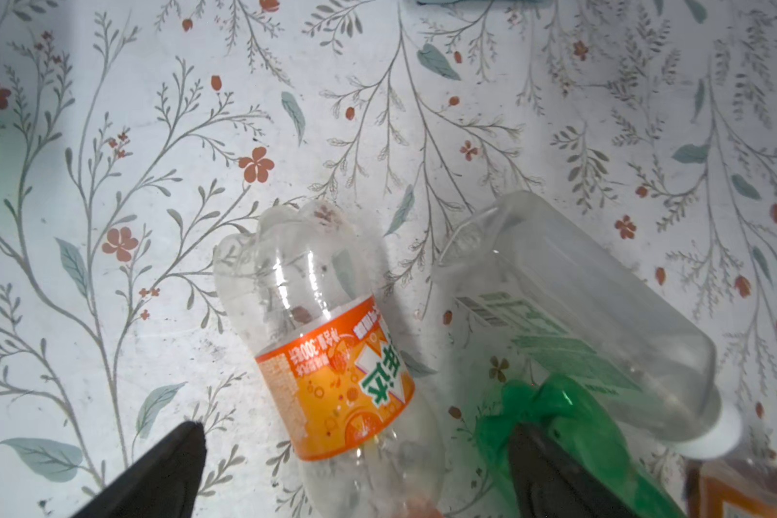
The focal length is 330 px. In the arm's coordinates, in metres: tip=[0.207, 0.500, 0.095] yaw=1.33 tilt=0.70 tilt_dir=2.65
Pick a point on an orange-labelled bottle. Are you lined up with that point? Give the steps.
Orange-labelled bottle: pixel (333, 374)
Where the gripper would land if lowered straight down: (342, 420)
Error right in the picture ≈ -0.004 m
Error up in the picture ≈ 0.015 m
Picture right, in the arm's axes = (cos(yaw), sin(yaw)) = (cos(1.33), sin(1.33)) = (0.238, 0.971)
Picture up, in the arm's axes = (-sin(yaw), cos(yaw)) = (-0.971, 0.238)
Move = error right * picture right + error up * picture up = -0.004 * (0.238, 0.971) + 0.015 * (-0.971, 0.238) = (-0.016, 0.000) m
New position = tip + move = (0.207, 0.500) + (-0.016, 0.000) = (0.191, 0.500) m
Distance to move = sqrt((-0.016)^2 + 0.000^2) = 0.016 m
Lined up (within 0.02 m)? 0.016 < 0.02, so yes
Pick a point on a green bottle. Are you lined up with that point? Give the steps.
Green bottle: pixel (560, 412)
Where the gripper would land if lowered straight down: (342, 420)
Error right in the picture ≈ 0.102 m
Error up in the picture ≈ -0.006 m, ignoring height (the point only appears above the landing spot because of the viewpoint)
Picture right, in the arm's axes = (cos(yaw), sin(yaw)) = (cos(1.33), sin(1.33)) = (0.238, 0.971)
Picture up, in the arm's axes = (-sin(yaw), cos(yaw)) = (-0.971, 0.238)
Move = error right * picture right + error up * picture up = 0.102 * (0.238, 0.971) + (-0.006) * (-0.971, 0.238) = (0.030, 0.098) m
New position = tip + move = (0.207, 0.500) + (0.030, 0.098) = (0.237, 0.598) m
Distance to move = sqrt(0.030^2 + 0.098^2) = 0.102 m
Lined up (within 0.02 m)? 0.102 >= 0.02, so no
